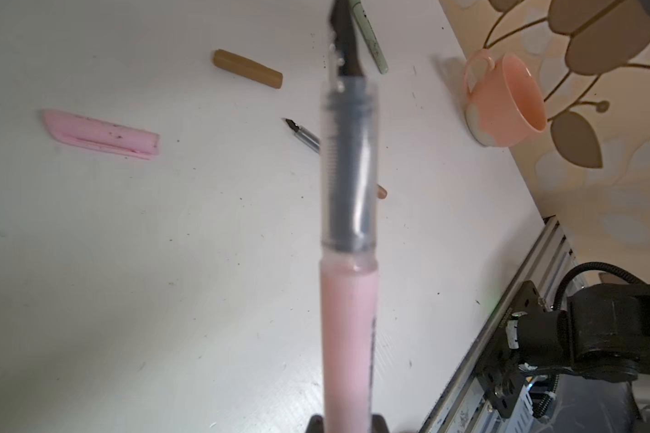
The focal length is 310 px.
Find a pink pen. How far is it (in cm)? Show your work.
Pixel: (349, 268)
Endpoints: (321, 260), (376, 260)
Span in the image = 376 - 321 = 55 px
Actual span ≈ 1.0 cm
Distance = focal length × actual span / span in the image = 310 × 1.0 / 55 = 5.6 cm
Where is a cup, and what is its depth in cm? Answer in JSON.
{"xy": [505, 114], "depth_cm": 41.7}
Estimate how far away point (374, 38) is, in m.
0.375
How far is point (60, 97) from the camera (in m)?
0.190
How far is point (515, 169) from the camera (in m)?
0.541
